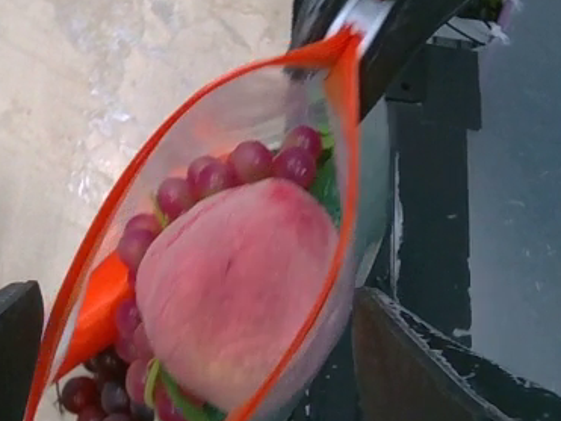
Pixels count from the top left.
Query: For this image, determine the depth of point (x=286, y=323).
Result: Around 7.4 in.
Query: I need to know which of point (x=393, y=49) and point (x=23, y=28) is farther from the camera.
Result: Point (x=23, y=28).
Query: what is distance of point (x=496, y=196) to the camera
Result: Around 18.2 in.
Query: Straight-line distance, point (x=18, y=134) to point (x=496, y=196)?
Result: Around 12.9 in.
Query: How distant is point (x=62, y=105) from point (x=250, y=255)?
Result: Around 11.5 in.
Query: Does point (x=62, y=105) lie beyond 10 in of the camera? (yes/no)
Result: Yes.
